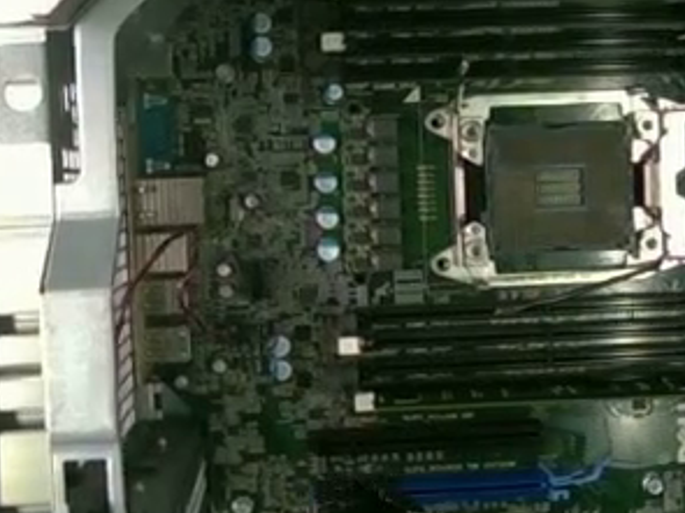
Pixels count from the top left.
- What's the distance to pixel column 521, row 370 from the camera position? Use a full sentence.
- Seen from the camera, pixel column 521, row 370 lies at a depth of 36.4 cm.
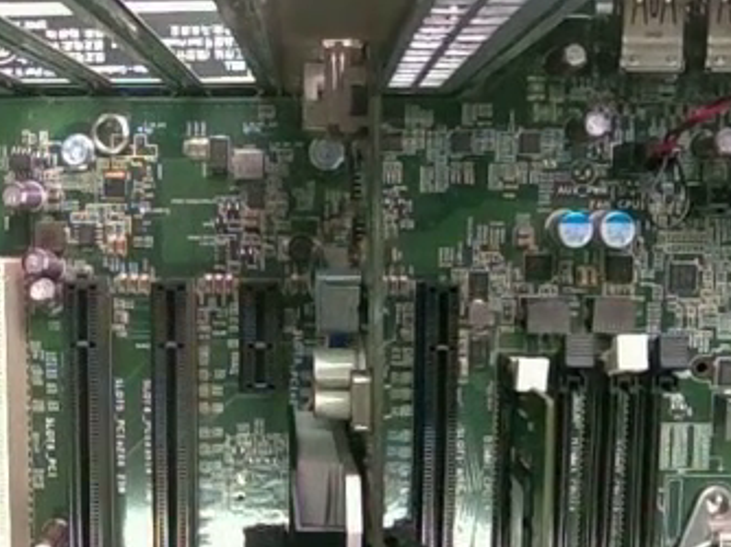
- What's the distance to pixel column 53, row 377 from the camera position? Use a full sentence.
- Seen from the camera, pixel column 53, row 377 lies at a depth of 19.7 cm.
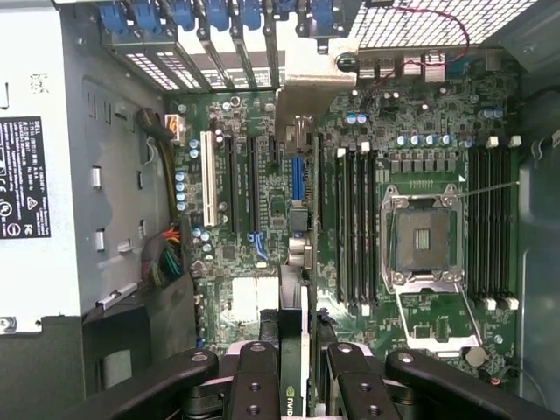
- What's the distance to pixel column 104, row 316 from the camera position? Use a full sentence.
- Seen from the camera, pixel column 104, row 316 lies at a depth of 19.7 cm.
